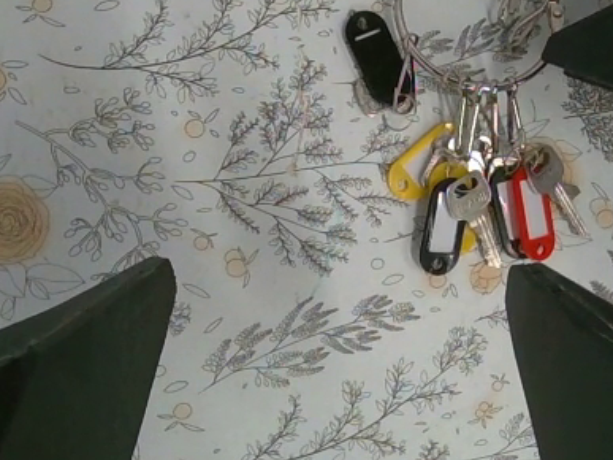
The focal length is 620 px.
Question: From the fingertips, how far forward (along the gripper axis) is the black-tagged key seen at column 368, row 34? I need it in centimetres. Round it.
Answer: 17 centimetres

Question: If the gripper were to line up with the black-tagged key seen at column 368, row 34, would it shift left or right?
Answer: Right

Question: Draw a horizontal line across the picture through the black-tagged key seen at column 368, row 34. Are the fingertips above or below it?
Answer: Below

